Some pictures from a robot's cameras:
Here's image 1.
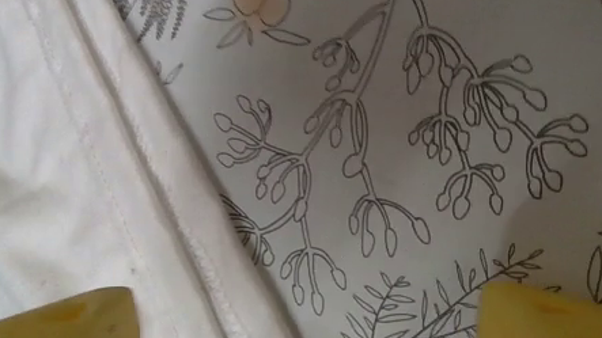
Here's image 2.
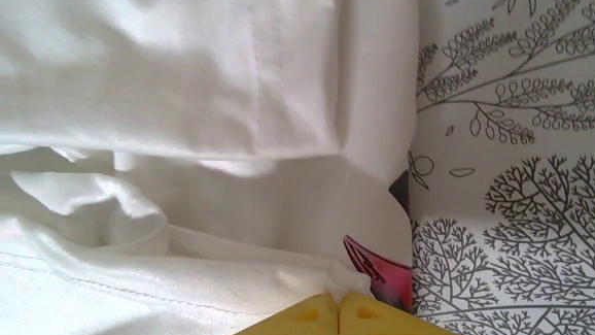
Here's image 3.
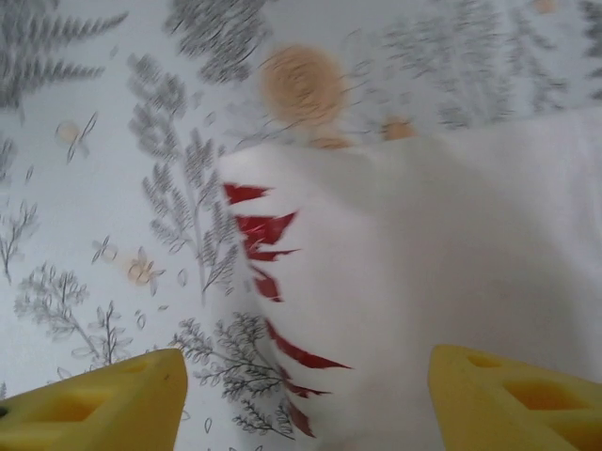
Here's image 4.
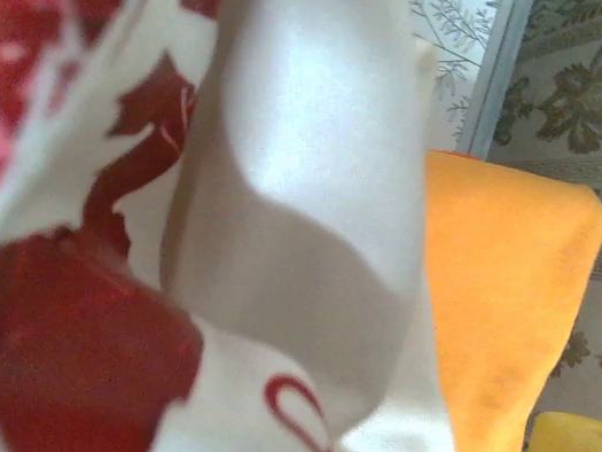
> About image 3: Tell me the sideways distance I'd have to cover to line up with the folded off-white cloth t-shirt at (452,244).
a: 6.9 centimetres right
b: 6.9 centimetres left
a
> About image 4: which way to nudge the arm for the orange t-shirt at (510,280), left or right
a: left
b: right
b
